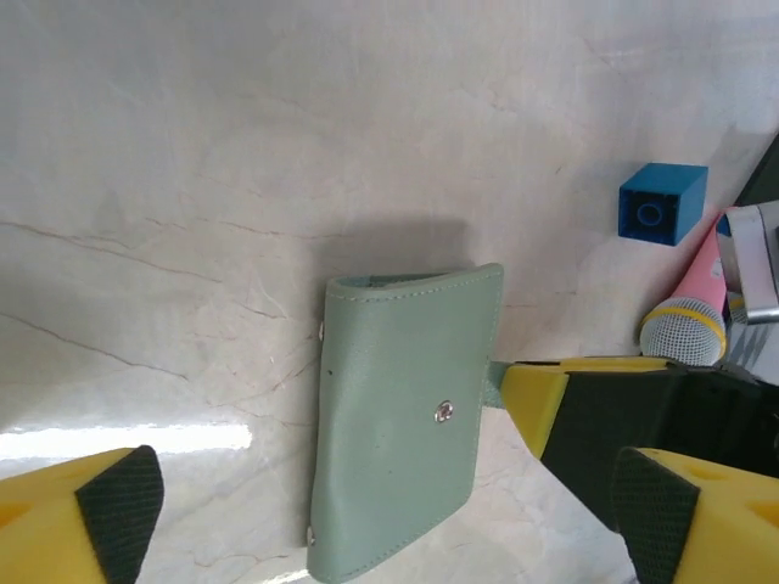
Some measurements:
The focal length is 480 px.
<question>Which is nearer to bumping into the bottom border of the picture: the pink microphone or the blue block at pixel column 661, row 201?</question>
<answer>the pink microphone</answer>
<question>Suppose you tipped the photo onto its side so its top edge faced right. Which of the pink microphone or the blue block at pixel column 661, row 201 would sit nearer the left edge?</question>
<answer>the pink microphone</answer>
<question>Would a rule saying the gripper must be to the right of the pink microphone, in the camera's view, be satisfied?</question>
<answer>no</answer>
<question>Imagine arms parked at each side of the frame. Which arm, right or left, would need to stretch less to reach the pink microphone?</question>
<answer>right</answer>
